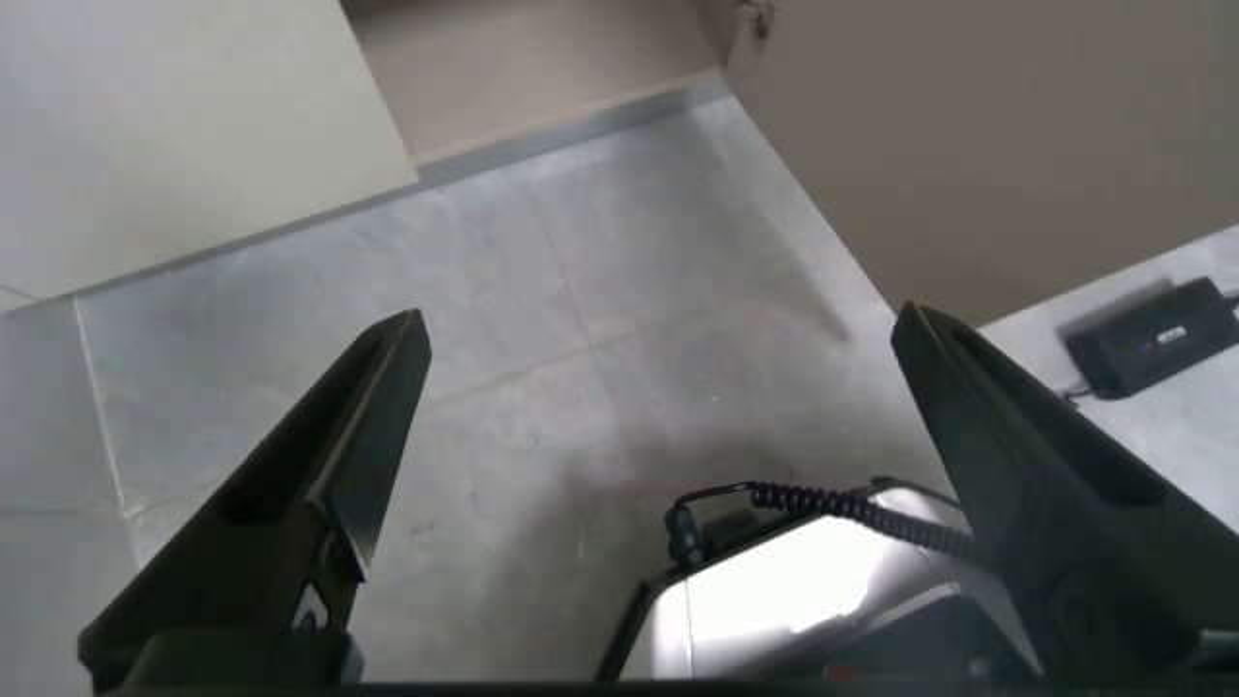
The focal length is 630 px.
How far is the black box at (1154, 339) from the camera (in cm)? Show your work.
True span ≈ 9.1 cm
Edge pixels: (1139, 304), (1170, 375)
Span in the image = √((1170 − 1139)² + (375 − 304)²) = 77 px
Distance from the camera = focal length × true span / span in the image = 630 × 9.1 / 77 = 74.5 cm
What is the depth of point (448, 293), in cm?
71.9
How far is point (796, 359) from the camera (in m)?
0.75
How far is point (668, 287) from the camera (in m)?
0.74
